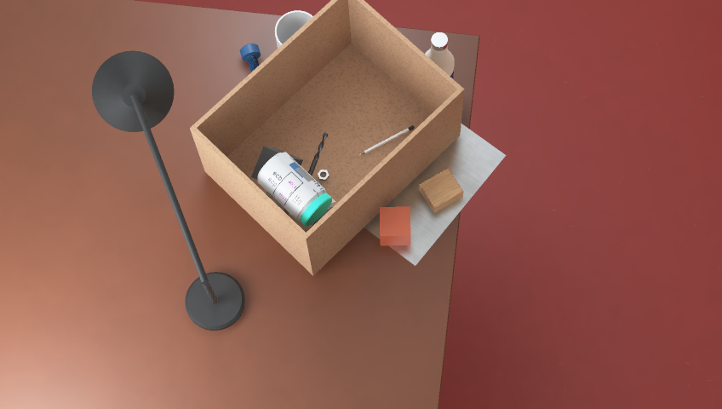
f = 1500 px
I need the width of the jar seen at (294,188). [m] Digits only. 0.07
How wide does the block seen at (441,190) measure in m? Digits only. 0.07
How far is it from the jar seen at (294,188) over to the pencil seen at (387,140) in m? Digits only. 0.32
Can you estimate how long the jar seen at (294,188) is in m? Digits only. 0.14
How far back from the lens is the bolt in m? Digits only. 2.95
